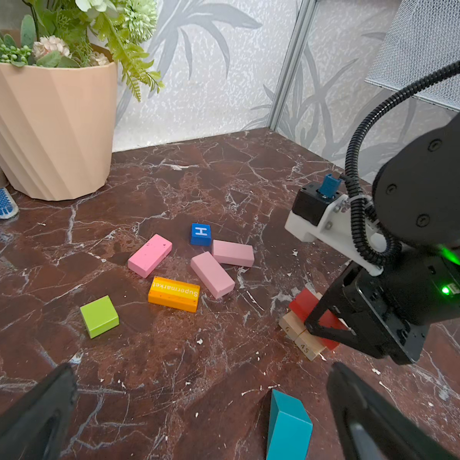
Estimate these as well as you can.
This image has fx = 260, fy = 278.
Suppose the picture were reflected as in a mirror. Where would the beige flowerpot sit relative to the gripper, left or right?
right
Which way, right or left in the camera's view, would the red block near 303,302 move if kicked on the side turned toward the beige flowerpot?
right
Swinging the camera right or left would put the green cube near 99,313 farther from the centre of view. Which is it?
right
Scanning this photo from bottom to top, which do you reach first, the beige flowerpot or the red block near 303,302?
the red block
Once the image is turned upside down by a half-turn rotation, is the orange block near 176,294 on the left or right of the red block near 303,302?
right
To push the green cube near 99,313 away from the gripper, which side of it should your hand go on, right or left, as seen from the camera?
right
